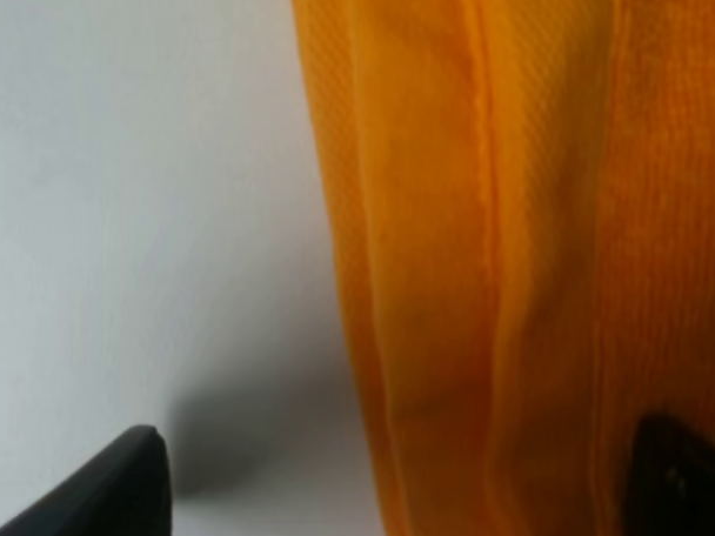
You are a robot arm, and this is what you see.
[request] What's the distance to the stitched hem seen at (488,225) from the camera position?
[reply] roughly 10.4 centimetres
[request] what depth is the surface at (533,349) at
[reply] roughly 10.6 centimetres
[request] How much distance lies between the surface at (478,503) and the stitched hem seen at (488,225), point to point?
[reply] roughly 4.5 centimetres
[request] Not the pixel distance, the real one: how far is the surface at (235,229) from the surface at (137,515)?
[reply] roughly 4.5 centimetres
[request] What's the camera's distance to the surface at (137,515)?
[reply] roughly 9.8 centimetres
